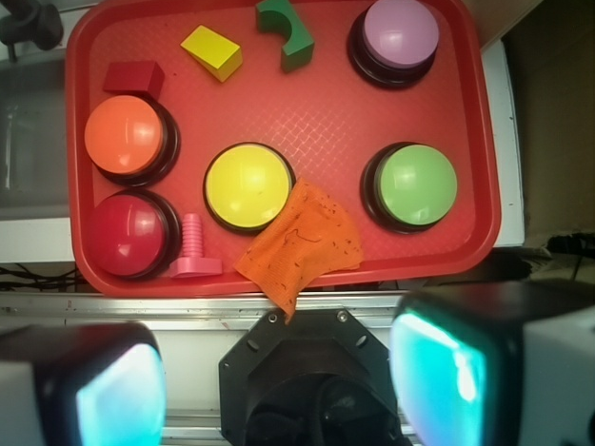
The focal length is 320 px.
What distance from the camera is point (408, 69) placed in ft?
0.95

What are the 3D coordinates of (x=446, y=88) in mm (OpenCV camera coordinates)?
(151, -137, 319)

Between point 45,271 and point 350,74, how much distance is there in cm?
36.5

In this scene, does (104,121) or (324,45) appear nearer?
(104,121)

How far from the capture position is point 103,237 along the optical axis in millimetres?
253

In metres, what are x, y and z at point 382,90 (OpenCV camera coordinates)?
(0.084, -0.131, 0.312)

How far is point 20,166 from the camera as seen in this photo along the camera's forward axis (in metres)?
0.29

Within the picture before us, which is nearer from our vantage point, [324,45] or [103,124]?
[103,124]

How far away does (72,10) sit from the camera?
0.30 metres

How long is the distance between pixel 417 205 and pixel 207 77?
0.764ft

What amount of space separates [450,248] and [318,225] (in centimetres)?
14.1

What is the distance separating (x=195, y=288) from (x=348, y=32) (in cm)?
29.2

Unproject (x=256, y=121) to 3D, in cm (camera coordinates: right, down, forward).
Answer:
(-3.9, -9.8, 30.1)

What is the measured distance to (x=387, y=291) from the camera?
0.30m

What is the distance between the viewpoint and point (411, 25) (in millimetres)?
281

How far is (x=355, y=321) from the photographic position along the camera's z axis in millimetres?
278

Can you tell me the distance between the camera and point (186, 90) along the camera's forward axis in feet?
0.98

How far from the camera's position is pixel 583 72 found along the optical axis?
25.4 centimetres

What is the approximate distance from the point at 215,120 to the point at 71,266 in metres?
0.20

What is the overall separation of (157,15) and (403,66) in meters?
0.25
